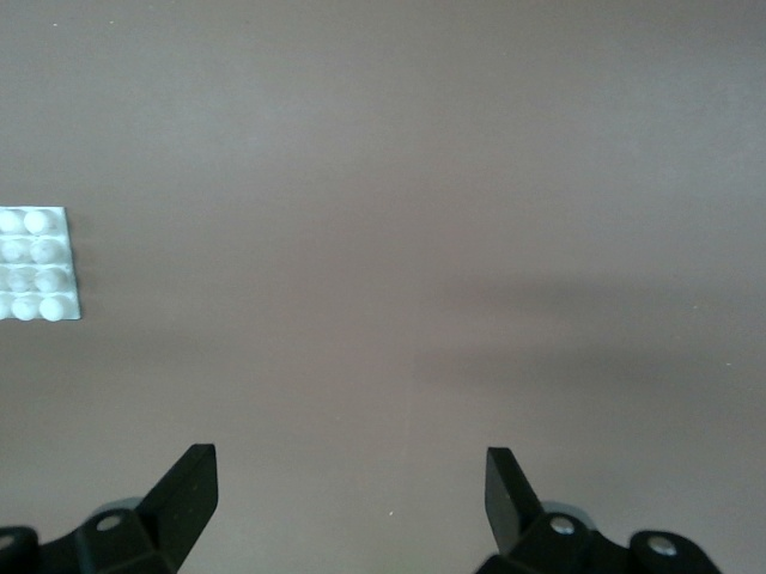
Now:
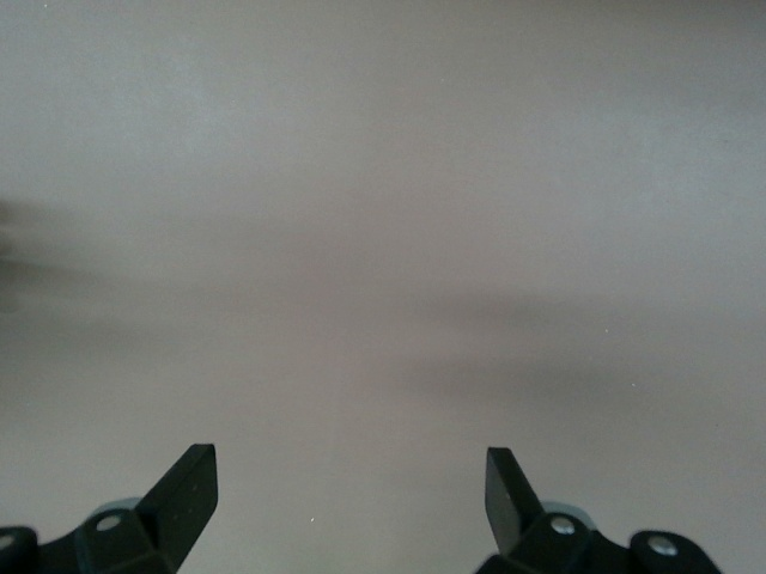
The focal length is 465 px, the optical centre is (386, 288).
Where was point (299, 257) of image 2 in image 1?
[366, 249]
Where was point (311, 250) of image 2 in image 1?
[378, 241]
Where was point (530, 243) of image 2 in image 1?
[607, 218]
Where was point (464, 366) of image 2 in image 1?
[541, 351]
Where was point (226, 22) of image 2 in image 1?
[281, 17]
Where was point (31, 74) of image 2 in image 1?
[102, 90]
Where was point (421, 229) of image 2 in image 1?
[490, 211]
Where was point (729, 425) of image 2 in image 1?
out of view
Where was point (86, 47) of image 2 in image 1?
[150, 57]
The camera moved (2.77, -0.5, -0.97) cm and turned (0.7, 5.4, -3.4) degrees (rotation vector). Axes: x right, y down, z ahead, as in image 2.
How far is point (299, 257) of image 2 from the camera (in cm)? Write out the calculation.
Same point in image 1: (366, 249)
Lens distortion: small
Without the rotation = (366, 249) rotated by (-0.7, -5.4, 3.4) degrees = (324, 252)
Disparity in x = 324 - 299 = 25 px
Pixels from centre = 324 - 386 = -62 px
Depth = (focal length * move right - pixels from centre * move ahead) / disparity = (465 * 2.77 - (-62) * (-0.97)) / 25 = (1288.05 - 60.14) / 25 = 1227.91 / 25 = 49.1 cm
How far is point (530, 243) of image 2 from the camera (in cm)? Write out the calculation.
Same point in image 1: (607, 218)
Lens distortion: small
Without the rotation = (607, 218) rotated by (-0.7, -5.4, 3.4) degrees = (559, 238)
Disparity in x = 559 - 530 = 29 px
Pixels from centre = 559 - 386 = 173 px
Depth = (focal length * move right - pixels from centre * move ahead) / disparity = (465 * 2.77 - 173 * (-0.97)) / 29 = (1288.05 - (-167.81)) / 29 = 1455.86 / 29 = 50.2 cm
